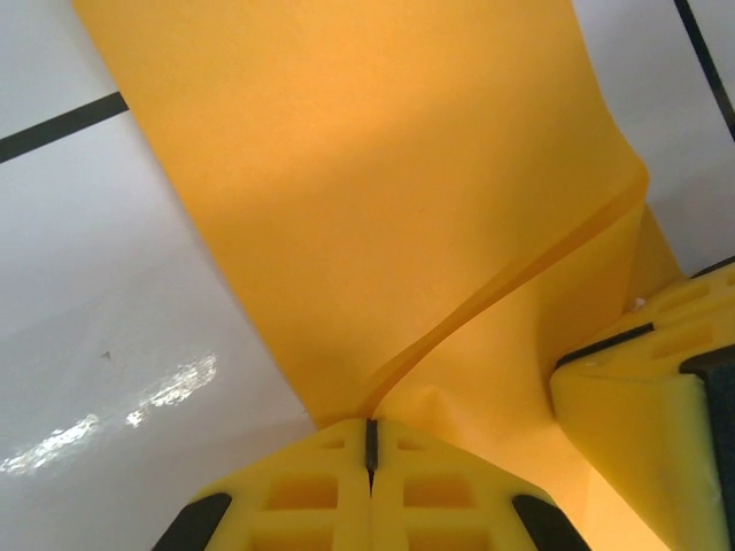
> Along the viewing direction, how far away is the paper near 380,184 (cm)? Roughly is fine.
I'd estimate 10 centimetres.
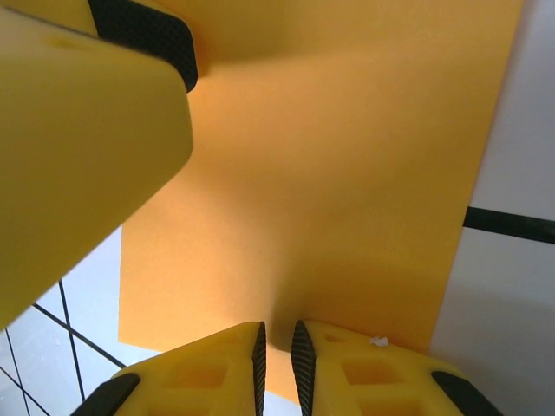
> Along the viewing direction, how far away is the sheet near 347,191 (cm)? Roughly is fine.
I'd estimate 8 centimetres.
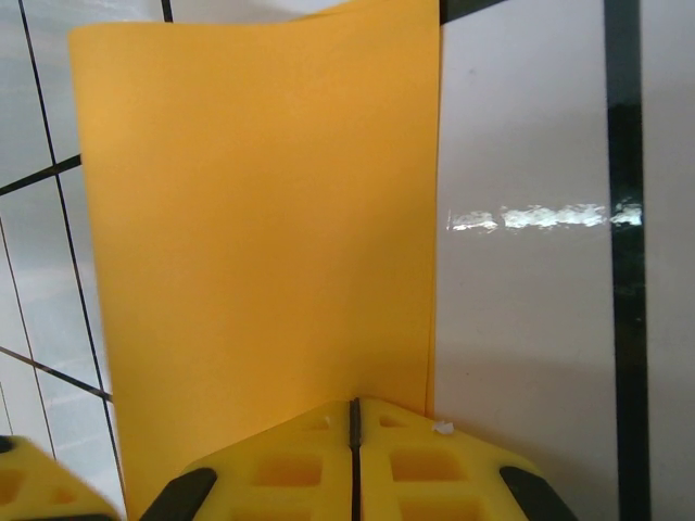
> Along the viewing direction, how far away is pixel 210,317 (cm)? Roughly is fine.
I'd estimate 11 centimetres.
